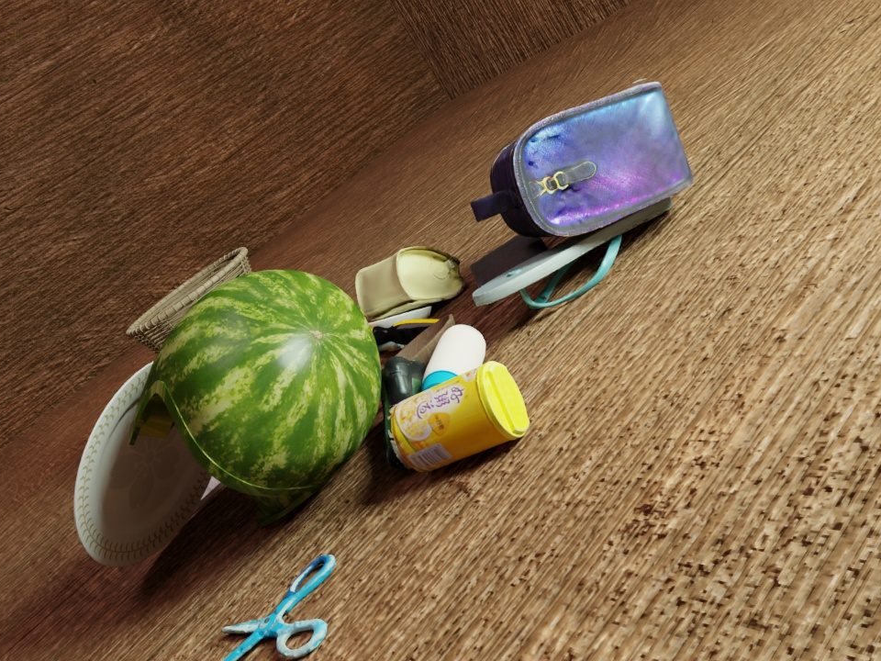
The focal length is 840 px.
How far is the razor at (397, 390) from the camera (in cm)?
81.5
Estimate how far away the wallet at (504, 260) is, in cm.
106.9
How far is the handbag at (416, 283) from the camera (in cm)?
115.6
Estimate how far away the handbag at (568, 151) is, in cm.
93.8
